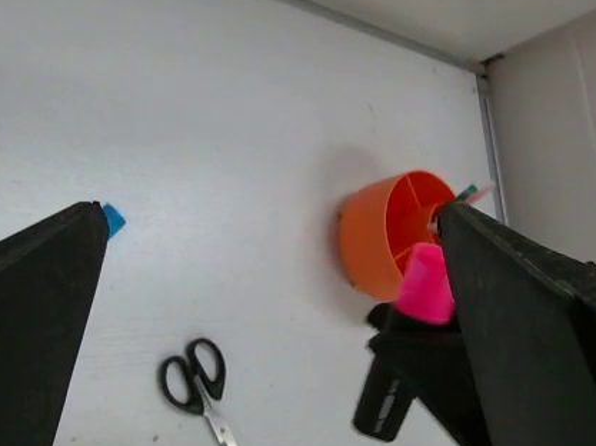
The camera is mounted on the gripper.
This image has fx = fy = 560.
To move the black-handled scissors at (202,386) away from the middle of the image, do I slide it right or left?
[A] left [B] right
A

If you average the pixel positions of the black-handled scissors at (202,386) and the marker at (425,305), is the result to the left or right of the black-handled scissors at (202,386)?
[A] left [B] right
B

